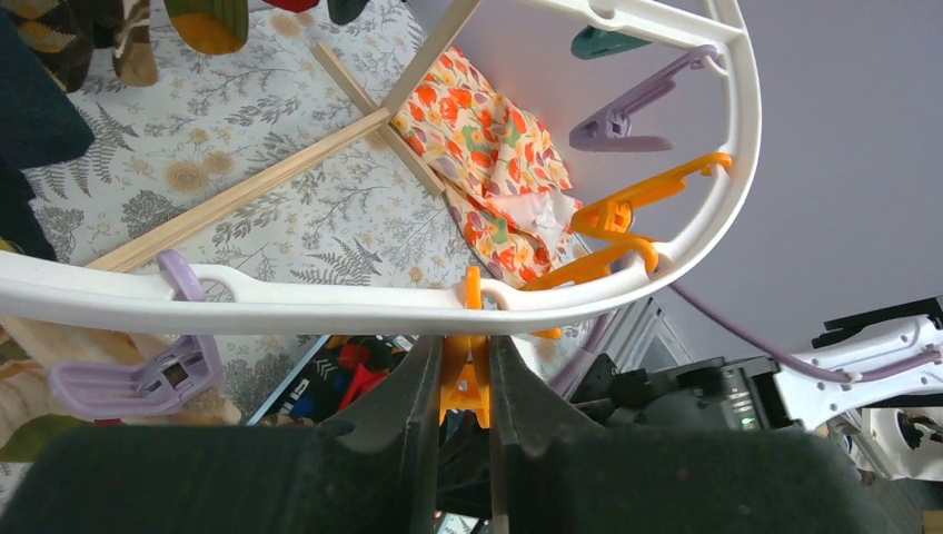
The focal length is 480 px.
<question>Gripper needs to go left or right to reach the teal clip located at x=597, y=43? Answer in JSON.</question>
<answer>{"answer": "right"}</answer>
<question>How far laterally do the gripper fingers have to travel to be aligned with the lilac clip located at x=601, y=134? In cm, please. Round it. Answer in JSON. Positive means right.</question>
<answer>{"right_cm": 6}</answer>
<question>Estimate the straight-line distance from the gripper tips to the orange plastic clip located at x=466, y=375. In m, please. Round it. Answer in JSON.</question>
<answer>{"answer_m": 0.02}</answer>
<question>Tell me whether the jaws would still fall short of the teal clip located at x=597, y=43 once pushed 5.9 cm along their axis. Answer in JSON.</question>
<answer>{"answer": true}</answer>
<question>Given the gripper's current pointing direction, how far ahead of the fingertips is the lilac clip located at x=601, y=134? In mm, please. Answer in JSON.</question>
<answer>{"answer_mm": 121}</answer>
